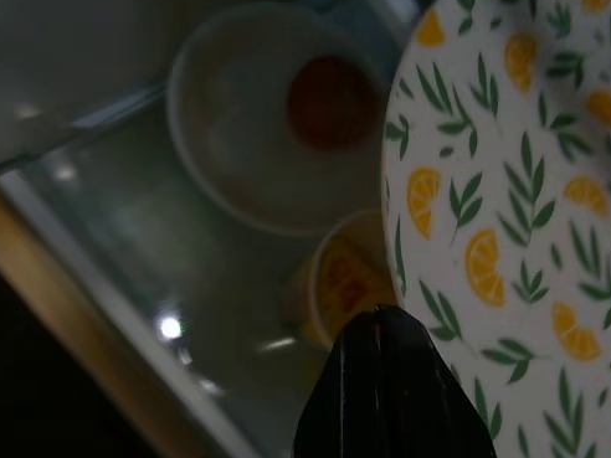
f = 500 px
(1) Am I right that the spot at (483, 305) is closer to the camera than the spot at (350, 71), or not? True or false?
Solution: True
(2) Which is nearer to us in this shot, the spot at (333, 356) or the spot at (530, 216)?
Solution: The spot at (333, 356)
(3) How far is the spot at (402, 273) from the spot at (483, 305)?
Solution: About 35 mm
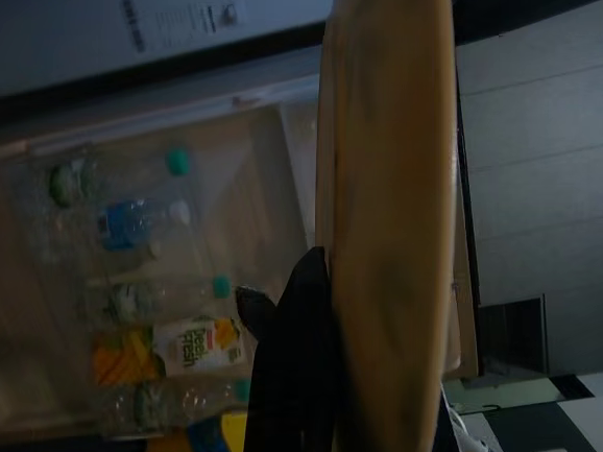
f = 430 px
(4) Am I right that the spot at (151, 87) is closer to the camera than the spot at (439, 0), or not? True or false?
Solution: False
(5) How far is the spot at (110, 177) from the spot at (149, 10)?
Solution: About 213 mm
